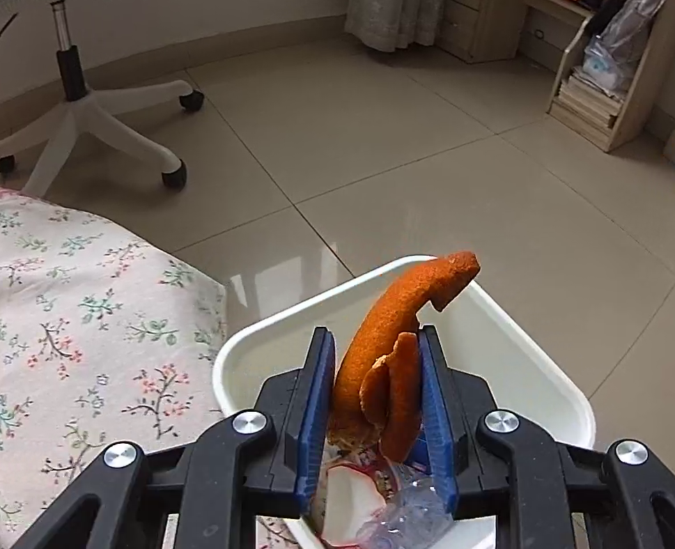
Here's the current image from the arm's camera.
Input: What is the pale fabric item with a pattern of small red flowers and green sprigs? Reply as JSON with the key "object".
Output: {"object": "floral cloth"}
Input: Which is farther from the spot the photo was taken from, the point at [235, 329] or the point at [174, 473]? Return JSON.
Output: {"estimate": "point at [235, 329]"}
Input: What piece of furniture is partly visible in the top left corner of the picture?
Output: It is a swivel chair with a white base and black casters.
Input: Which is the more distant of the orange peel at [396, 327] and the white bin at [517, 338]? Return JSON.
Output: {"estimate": "white bin"}
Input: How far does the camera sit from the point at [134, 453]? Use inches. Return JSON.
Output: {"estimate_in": 2.7}
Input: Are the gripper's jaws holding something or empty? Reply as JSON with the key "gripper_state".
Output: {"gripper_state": "holding something"}
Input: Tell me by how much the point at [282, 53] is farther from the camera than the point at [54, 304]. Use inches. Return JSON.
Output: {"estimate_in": 37.7}
